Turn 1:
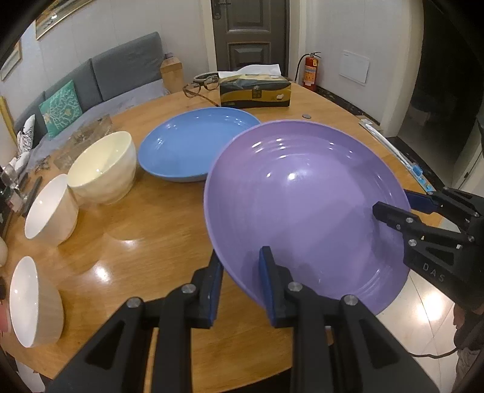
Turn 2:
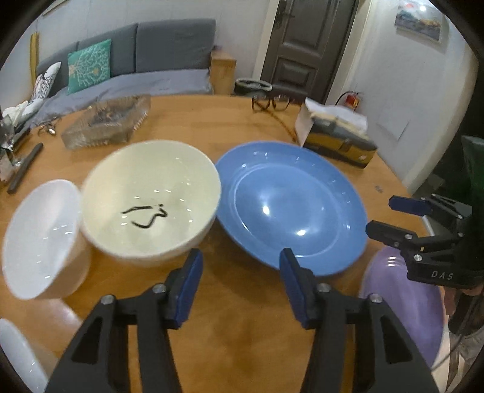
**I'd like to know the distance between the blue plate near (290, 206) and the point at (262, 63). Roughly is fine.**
1.65m.

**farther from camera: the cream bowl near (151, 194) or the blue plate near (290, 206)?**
The blue plate.

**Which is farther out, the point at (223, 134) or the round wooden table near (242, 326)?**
The point at (223, 134).

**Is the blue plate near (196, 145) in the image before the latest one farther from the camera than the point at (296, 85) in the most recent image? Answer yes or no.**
No.

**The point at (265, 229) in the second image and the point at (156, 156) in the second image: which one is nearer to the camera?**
The point at (156, 156) in the second image.

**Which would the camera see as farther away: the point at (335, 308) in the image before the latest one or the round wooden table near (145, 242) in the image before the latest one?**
The round wooden table near (145, 242) in the image before the latest one.

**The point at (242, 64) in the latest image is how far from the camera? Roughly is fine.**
1.27m.

